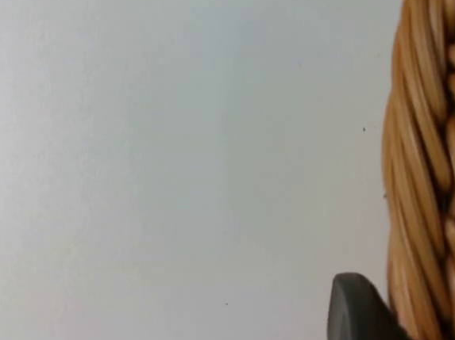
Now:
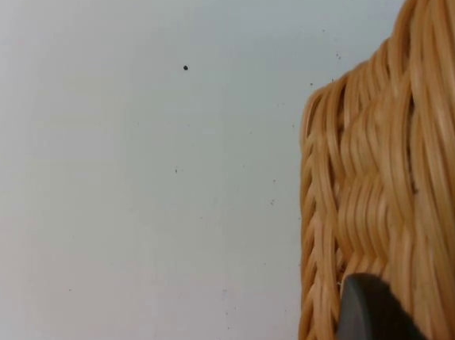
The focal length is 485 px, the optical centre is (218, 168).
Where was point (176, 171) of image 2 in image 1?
[365, 123]
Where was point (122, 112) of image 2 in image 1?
[276, 47]
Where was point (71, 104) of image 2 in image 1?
[206, 46]
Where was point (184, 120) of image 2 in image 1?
[371, 43]
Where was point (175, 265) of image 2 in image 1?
[376, 263]
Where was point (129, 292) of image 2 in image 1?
[310, 301]
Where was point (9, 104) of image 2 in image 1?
[128, 60]
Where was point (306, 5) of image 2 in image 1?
out of view
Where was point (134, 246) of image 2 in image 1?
[311, 238]
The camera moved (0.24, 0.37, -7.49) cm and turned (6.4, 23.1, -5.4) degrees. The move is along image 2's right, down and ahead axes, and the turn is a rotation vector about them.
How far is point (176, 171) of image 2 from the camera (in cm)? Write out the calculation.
Same point in image 1: (365, 123)
Lens distortion: small
Without the rotation = (365, 123) rotated by (-6.4, -23.1, 5.4) degrees = (166, 183)
Parallax in y = 183 - 171 = 12 px
Pixels from centre = 183 - 168 = 15 px
Depth = (focal length × move down - pixels from centre × move ahead) / parallax = (485 × 0.37 - 15 × (-7.49)) / 12 = (179.45 - (-112.35)) / 12 = 291.8 / 12 = 24.3 cm
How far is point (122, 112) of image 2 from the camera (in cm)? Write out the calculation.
Same point in image 1: (276, 47)
Lens distortion: small
Without the rotation = (276, 47) rotated by (-6.4, -23.1, 5.4) degrees = (86, 98)
Parallax in x = 86 - 122 = -36 px
Pixels from centre = 86 - 218 = -132 px
Depth = (focal length × move right - pixels from centre × move ahead) / parallax = (485 × 0.24 - (-132) × (-7.49)) / (-36) = (116.4 - 988.68) / (-36) = -872.28 / (-36) = 24.2 cm
